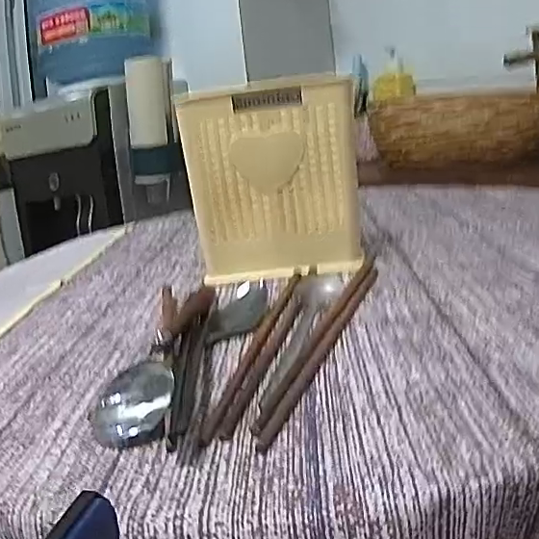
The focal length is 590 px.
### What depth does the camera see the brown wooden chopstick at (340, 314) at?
Around 14.7 in

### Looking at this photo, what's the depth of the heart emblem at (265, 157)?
Around 17.2 in

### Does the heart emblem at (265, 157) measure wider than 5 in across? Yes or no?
No

